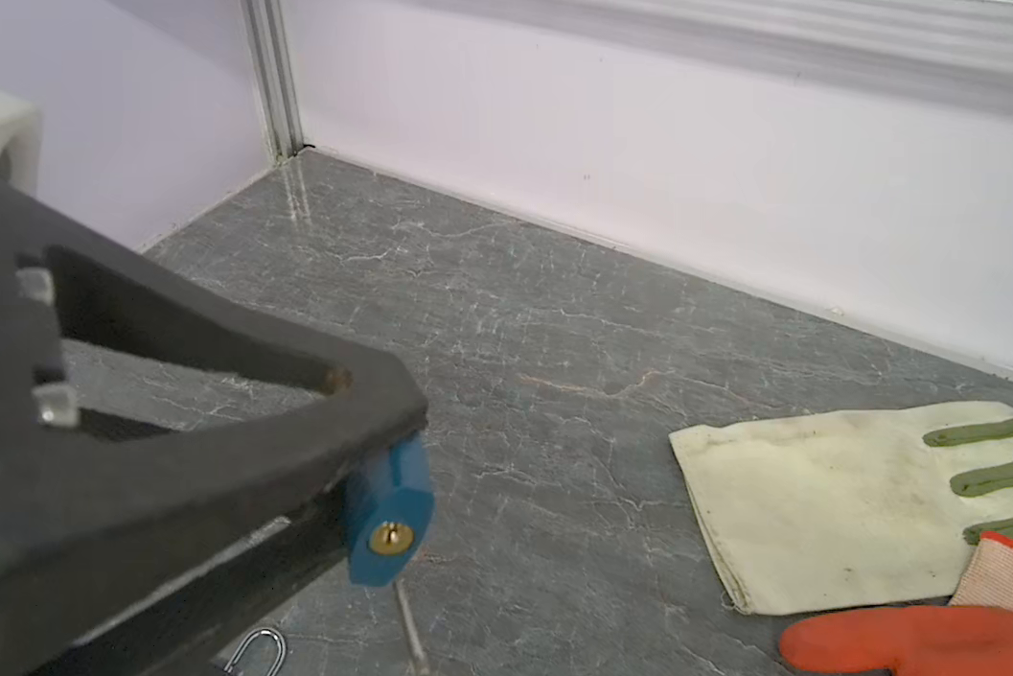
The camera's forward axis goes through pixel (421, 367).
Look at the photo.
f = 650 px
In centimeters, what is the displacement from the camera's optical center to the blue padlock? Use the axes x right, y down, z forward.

(-0.9, 2.0, 11.1)

